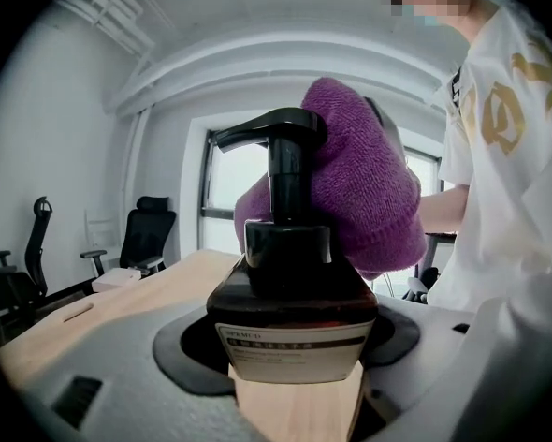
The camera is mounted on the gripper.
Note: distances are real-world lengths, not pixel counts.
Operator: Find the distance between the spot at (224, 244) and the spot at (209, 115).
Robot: Just about 1.274 m.
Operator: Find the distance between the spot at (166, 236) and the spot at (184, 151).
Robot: Just about 0.774 m.
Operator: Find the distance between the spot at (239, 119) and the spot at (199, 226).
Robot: Just about 1.134 m.
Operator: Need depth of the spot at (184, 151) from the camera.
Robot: Depth: 1.121 m.
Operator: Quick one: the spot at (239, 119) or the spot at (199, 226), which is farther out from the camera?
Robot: The spot at (199, 226).
